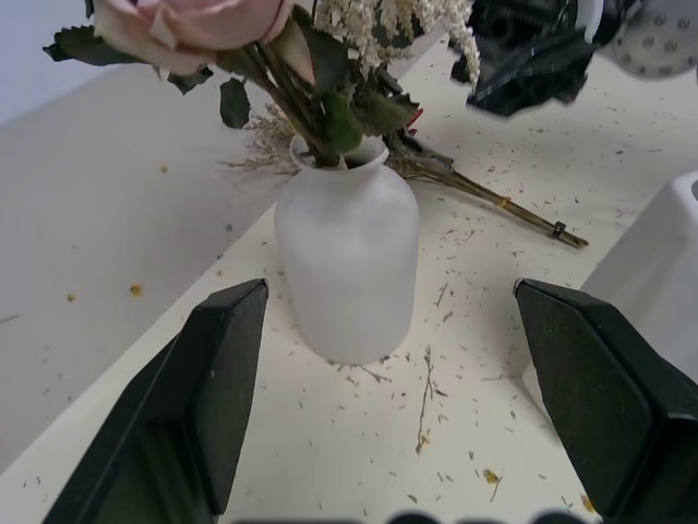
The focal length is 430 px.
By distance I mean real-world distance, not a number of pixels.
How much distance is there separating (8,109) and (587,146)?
65.4cm

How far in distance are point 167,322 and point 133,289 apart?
0.047 m

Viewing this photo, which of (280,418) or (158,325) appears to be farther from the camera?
(158,325)

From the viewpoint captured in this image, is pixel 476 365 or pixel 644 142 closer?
pixel 476 365

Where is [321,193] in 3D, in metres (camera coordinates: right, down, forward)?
(-0.013, -0.032, 0.188)

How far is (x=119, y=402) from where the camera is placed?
63mm

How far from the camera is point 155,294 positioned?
1.025 feet

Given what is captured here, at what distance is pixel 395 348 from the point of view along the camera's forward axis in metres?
0.269

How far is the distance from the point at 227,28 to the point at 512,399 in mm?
233

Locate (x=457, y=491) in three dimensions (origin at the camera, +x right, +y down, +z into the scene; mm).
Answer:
(54, 114, 214)

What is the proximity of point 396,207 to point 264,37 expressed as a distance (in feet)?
0.373

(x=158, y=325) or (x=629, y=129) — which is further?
(x=629, y=129)

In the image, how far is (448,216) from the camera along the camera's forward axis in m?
0.350

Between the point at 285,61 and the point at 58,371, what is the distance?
0.261 m

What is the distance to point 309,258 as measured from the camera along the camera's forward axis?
0.662 ft

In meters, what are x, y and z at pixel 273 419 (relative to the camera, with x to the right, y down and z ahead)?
(-0.044, 0.089, 0.246)

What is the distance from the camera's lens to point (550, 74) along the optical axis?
0.536 feet

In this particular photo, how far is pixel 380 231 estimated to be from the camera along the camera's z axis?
0.195 metres

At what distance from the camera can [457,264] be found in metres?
0.315

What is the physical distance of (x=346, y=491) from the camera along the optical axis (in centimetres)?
21.8

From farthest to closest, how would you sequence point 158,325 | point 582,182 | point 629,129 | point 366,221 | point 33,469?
point 629,129, point 582,182, point 158,325, point 33,469, point 366,221

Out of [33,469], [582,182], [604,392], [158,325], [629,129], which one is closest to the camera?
[604,392]

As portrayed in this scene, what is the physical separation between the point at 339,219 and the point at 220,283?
159 mm
